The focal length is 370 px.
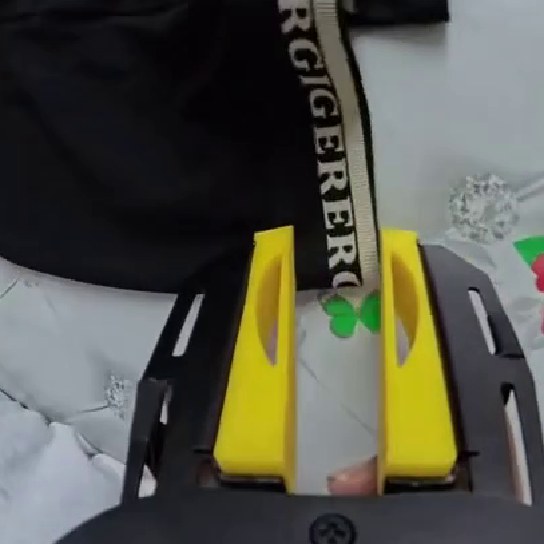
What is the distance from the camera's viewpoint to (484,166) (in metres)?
0.178

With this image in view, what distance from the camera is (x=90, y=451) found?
0.292 m

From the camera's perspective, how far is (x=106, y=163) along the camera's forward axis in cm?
24.0

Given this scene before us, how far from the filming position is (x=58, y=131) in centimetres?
25.3

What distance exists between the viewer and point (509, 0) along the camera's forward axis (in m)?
0.157

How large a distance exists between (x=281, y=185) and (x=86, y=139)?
0.153 meters

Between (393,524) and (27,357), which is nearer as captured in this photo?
(393,524)

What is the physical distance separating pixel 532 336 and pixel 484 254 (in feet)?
0.188

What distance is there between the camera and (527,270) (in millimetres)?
178

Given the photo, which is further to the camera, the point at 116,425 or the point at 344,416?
the point at 116,425

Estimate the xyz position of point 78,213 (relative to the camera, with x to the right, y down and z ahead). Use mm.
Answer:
(-146, -41, 260)

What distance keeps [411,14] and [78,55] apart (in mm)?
241

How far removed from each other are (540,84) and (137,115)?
0.834 ft

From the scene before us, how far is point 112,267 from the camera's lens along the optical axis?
0.841ft

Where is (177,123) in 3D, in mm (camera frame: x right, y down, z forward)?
(-62, -92, 223)

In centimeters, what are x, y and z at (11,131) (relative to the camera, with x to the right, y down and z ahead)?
(-23.1, -11.5, 27.2)

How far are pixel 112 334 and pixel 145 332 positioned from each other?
0.102ft

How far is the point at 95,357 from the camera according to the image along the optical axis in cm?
27.6

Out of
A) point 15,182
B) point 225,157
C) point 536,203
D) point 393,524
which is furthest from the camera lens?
point 15,182

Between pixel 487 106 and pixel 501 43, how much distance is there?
4.2 cm

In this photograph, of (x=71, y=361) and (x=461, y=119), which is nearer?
(x=461, y=119)

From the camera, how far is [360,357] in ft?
0.702

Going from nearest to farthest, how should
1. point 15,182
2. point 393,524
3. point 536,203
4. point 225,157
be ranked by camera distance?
point 393,524
point 536,203
point 225,157
point 15,182
